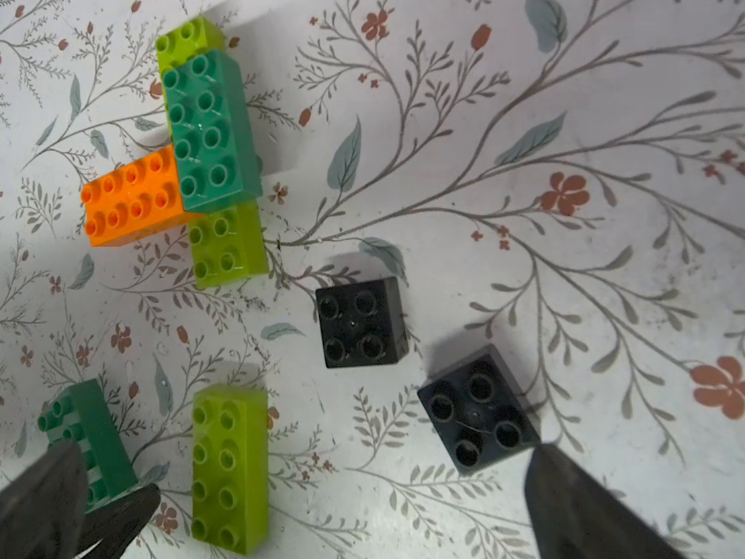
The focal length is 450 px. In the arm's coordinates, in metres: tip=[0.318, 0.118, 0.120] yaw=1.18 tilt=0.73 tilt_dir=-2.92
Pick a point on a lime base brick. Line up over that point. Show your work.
Lime base brick: pixel (229, 410)
Going straight down, the gripper lands at: (429, 370)
Offset right in the image: about -0.090 m
Offset up in the image: about -0.022 m
Image right, in the arm's axes = (cos(yaw), sin(yaw)) = (cos(1.18), sin(1.18)) = (0.381, 0.925)
Image up, in the arm's axes = (-sin(yaw), cos(yaw)) = (-0.925, 0.381)
Move = offset right * image right + offset up * image up = -0.090 * (0.381, 0.925) + (-0.022) * (-0.925, 0.381) = (-0.014, -0.092) m
New position = tip + move = (0.318, 0.118) + (-0.014, -0.092) = (0.304, 0.026) m
Distance to move = sqrt((-0.014)^2 + (-0.092)^2) = 0.093 m
Lined up to begin with (within 0.02 m)? 0.093 >= 0.02, so no
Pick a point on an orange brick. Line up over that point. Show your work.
Orange brick: pixel (131, 199)
Going straight down, the gripper lands at: (429, 370)
Offset right in the image: about -0.135 m
Offset up in the image: about 0.071 m
Image right, in the arm's axes = (cos(yaw), sin(yaw)) = (cos(1.18), sin(1.18)) = (0.381, 0.925)
Image up, in the arm's axes = (-sin(yaw), cos(yaw)) = (-0.925, 0.381)
Move = offset right * image right + offset up * image up = -0.135 * (0.381, 0.925) + 0.071 * (-0.925, 0.381) = (-0.117, -0.098) m
New position = tip + move = (0.318, 0.118) + (-0.117, -0.098) = (0.201, 0.020) m
Distance to move = sqrt((-0.117)^2 + (-0.098)^2) = 0.153 m
Lined up to begin with (within 0.02 m)? 0.153 >= 0.02, so no
